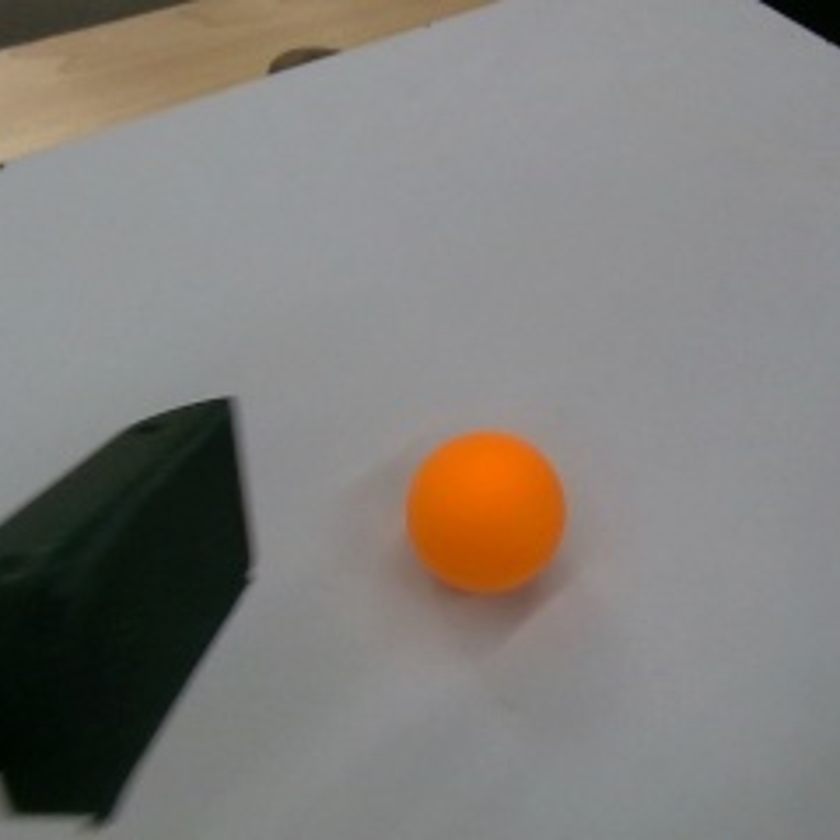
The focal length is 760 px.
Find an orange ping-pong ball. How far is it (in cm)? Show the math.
Location: (488, 505)
Edges: (486, 432), (486, 593)
Size in the image = 593 − 432 = 161 px
Real size ≈ 3.9 cm
Depth = focal length × real size / size in the image = 760 × 3.9 / 161 = 18.4 cm
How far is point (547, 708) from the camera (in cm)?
18.5
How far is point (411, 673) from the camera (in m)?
0.18
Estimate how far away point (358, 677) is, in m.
0.18
